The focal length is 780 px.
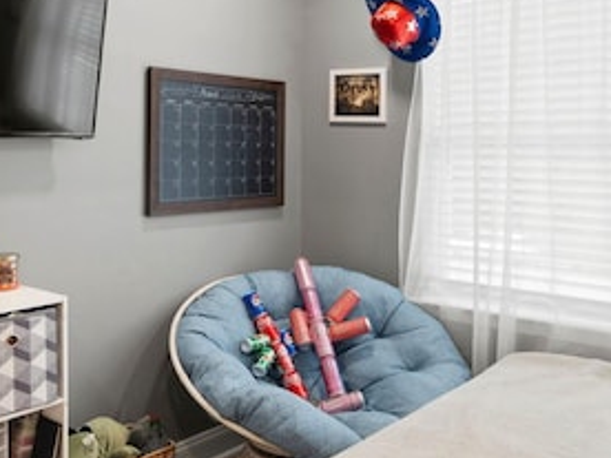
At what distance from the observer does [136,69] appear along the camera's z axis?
10.2 feet

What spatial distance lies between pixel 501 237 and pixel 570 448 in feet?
4.13

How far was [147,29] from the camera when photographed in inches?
124

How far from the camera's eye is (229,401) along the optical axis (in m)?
2.62

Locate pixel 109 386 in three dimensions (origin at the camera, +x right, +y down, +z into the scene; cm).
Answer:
(-78, 62, 303)

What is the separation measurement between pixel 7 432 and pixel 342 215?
6.23 ft

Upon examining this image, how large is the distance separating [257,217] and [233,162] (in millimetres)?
310

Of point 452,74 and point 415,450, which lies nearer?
point 415,450

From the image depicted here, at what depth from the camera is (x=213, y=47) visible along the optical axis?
11.2 ft

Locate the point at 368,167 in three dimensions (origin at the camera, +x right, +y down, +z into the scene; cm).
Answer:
(29, -28, 365)

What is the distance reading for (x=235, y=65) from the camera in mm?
3531

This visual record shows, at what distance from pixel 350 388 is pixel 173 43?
5.16 ft

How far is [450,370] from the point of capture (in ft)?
10.1

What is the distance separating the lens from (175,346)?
9.52 ft

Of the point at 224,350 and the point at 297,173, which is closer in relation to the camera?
the point at 224,350

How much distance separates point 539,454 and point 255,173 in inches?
80.7

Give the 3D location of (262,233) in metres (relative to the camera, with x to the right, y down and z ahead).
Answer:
(-0.21, 0.03, 3.71)

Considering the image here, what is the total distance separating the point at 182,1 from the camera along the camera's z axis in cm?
329

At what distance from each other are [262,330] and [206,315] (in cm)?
24

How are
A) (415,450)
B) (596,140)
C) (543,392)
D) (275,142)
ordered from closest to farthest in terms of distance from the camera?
(415,450), (543,392), (596,140), (275,142)

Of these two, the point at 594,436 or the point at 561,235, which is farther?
the point at 561,235

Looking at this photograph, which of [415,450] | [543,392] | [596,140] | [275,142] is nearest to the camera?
[415,450]

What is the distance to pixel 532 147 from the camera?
3.04 metres
